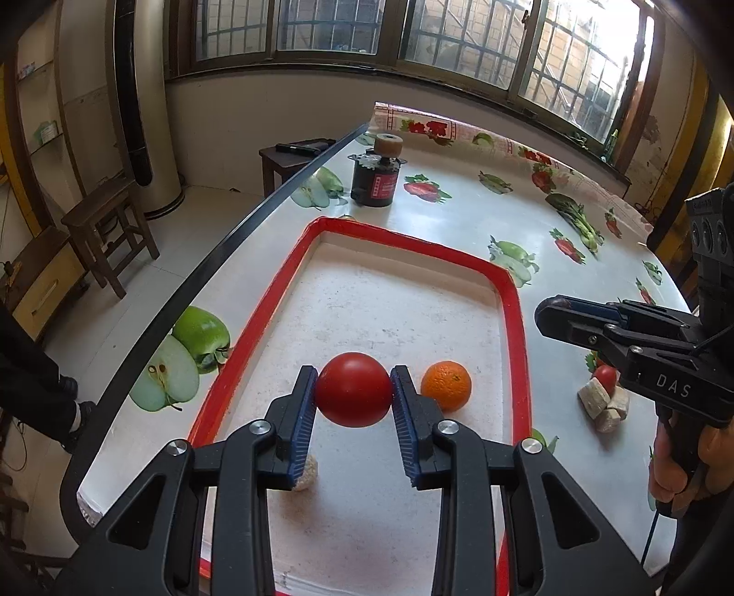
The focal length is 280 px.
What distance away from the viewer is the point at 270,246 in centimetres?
25.6

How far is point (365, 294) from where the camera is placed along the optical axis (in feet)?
0.81

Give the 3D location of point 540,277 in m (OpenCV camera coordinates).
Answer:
(0.242, -0.031, 0.306)

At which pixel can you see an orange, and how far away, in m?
[446, 384], 0.169 m

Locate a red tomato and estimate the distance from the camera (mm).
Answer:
(353, 389), 103 mm

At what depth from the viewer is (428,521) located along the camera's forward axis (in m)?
0.14

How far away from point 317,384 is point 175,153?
217.9 cm

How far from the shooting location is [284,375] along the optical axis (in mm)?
192

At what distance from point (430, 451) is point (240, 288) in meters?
0.20

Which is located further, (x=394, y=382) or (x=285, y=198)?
(x=285, y=198)

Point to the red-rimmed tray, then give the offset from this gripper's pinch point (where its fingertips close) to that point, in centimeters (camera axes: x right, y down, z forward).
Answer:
(516, 330), offset (14.4, -0.9, 8.6)

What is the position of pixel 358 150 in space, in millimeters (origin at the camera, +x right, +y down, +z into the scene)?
(10, -259, 439)

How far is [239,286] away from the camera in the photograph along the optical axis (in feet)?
0.73

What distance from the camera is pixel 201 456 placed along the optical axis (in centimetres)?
6.8

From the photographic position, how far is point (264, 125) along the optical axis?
1.31 meters

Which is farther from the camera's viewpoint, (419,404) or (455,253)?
(455,253)

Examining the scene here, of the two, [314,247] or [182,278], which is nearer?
[314,247]

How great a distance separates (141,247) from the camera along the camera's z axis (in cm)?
115.9

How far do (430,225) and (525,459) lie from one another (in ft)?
1.04

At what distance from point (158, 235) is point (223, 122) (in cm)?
78.9
